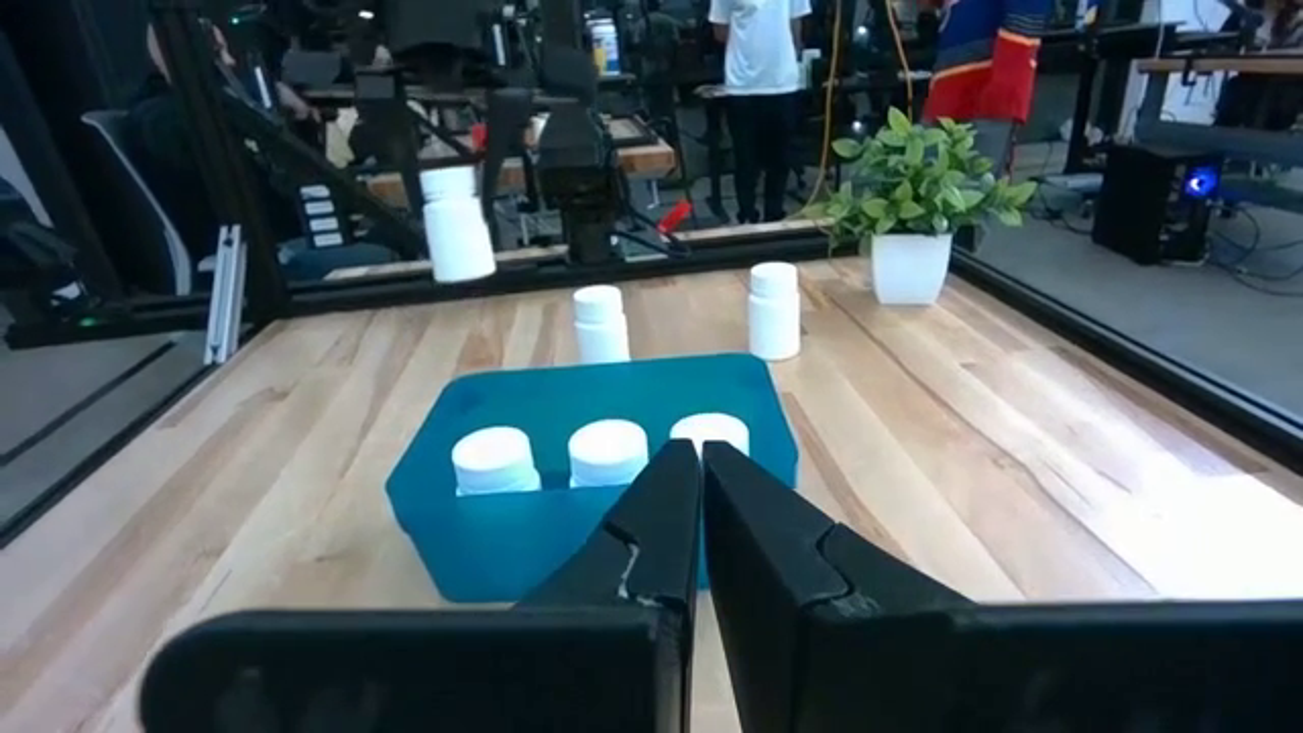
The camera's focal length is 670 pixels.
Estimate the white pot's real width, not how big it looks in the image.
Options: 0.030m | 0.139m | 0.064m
0.064m
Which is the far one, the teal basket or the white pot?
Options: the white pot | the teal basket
the white pot
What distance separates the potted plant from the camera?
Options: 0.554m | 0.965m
0.554m
